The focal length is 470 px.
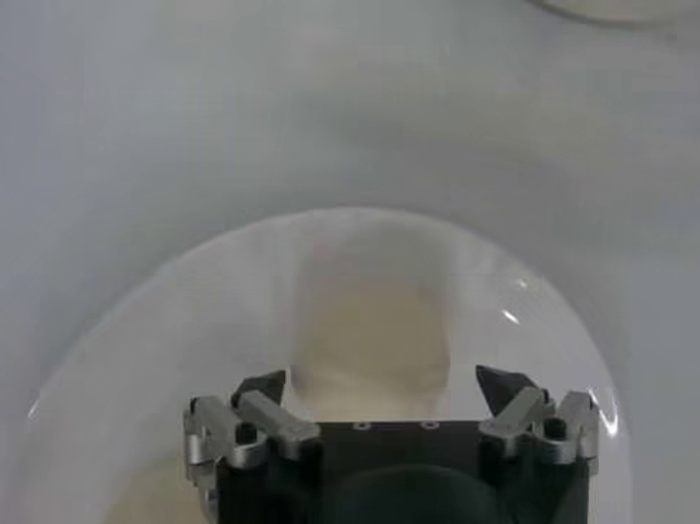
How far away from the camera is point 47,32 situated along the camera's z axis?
8.59 inches

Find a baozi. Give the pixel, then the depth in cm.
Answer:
(372,341), 24.2 cm

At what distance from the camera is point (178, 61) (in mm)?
230

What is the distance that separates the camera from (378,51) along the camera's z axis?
25.0cm

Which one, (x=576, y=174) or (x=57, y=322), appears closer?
(x=57, y=322)

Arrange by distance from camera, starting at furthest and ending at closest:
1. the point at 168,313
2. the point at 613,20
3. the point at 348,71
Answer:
the point at 613,20
the point at 348,71
the point at 168,313

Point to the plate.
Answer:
(158, 328)

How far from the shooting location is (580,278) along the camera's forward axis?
27.5 cm

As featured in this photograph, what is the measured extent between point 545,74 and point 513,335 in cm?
15.2

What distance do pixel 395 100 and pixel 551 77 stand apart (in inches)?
3.83

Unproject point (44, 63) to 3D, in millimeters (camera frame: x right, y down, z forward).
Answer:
(-139, -91, 218)

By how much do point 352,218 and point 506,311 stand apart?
100 mm

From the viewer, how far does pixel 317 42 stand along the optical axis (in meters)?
0.24

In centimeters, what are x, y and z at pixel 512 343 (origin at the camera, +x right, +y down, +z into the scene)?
(9.1, 4.6, 25.8)

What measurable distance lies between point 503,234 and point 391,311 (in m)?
0.08

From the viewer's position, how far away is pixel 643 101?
0.28 m

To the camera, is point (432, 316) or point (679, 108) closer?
point (432, 316)

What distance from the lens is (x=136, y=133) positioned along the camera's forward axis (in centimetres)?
22.6

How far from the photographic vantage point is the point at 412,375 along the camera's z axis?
24.7cm
